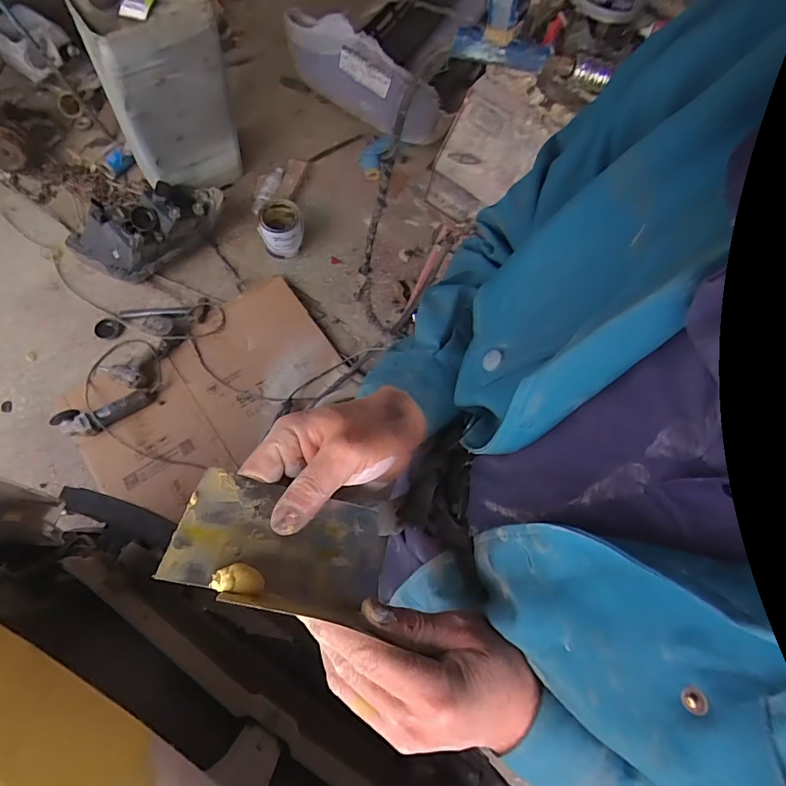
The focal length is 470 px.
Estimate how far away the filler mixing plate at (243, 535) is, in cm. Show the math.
Edges: (176, 527), (381, 569)
Real size ≈ 13.7 cm
Size in the image = √((381 - 176)² + (569 - 527)²) = 209 px
Depth = focal length × real size / size in the image = 470 × 13.7 / 209 = 30.8 cm
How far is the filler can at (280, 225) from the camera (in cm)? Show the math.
Edges: (280, 199), (280, 259)
Real size ≈ 22.3 cm
Size in the image = 259 - 199 = 60 px
Depth = focal length × real size / size in the image = 470 × 22.3 / 60 = 174.7 cm
